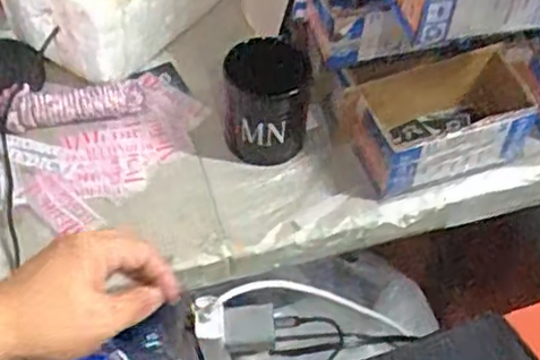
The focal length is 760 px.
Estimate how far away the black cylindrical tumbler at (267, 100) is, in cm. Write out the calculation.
Endpoints: (267, 36), (267, 165)
Real span ≈ 12.3 cm
Apparent span = 165 − 36 = 129 px
Depth = focal length × real span / apparent span = 760 × 12.3 / 129 = 72.5 cm
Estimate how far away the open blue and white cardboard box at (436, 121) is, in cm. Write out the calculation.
Endpoints: (353, 149), (533, 95)
Real span ≈ 18.3 cm
Apparent span = √((533 − 353)² + (149 − 95)²) = 188 px
Depth = focal length × real span / apparent span = 760 × 18.3 / 188 = 74.0 cm
